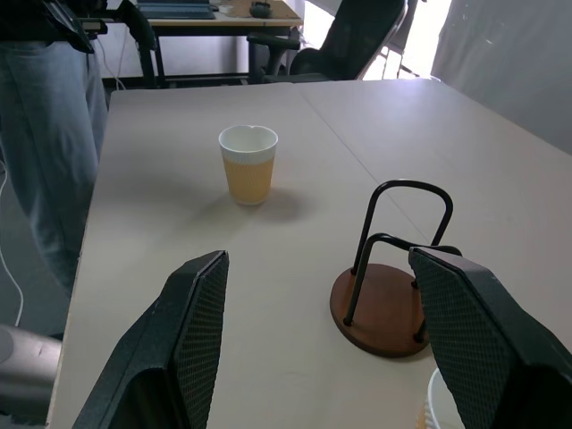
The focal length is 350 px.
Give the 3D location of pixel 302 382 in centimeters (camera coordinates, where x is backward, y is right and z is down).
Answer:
(-28.1, 1.5, 13.2)

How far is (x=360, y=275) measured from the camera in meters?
0.290

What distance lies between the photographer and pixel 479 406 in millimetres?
70

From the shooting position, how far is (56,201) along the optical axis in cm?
81.6

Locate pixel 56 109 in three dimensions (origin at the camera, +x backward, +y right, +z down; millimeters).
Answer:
(-732, -477, -225)

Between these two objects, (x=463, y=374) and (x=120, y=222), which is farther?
(x=120, y=222)

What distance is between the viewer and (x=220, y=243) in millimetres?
403

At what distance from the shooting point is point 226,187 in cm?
48.3

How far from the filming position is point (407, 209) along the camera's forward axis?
1.527 ft

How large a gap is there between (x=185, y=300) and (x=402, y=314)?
0.972 feet

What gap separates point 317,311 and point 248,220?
0.152 m

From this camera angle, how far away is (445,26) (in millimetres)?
1083

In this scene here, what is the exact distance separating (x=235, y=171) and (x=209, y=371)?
1.183ft

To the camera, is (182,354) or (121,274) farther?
(121,274)

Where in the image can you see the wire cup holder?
[390, 284]

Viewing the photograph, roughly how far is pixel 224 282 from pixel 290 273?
277 mm

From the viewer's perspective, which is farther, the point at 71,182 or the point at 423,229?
the point at 71,182

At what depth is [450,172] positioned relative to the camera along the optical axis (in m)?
0.550
